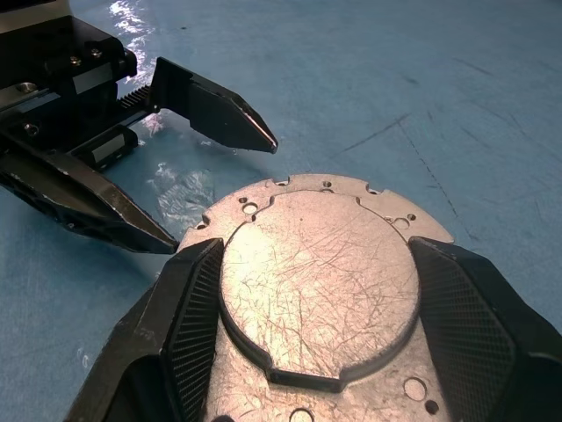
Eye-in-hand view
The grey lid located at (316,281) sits 9.5 cm from the camera.
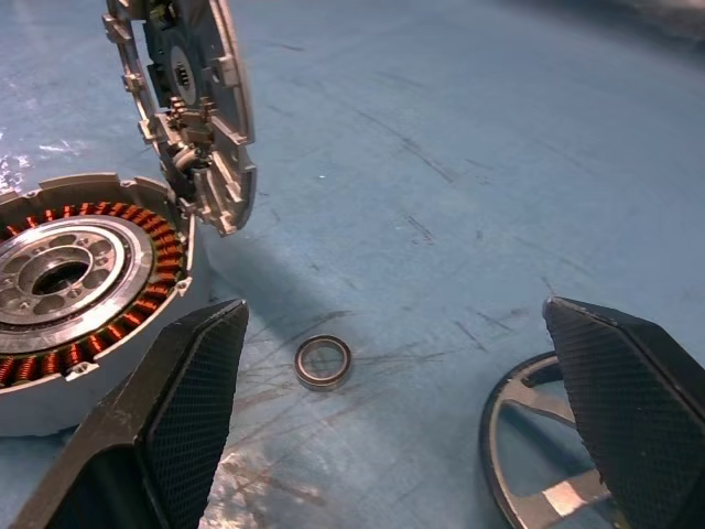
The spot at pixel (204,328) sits 8.2 cm from the camera.
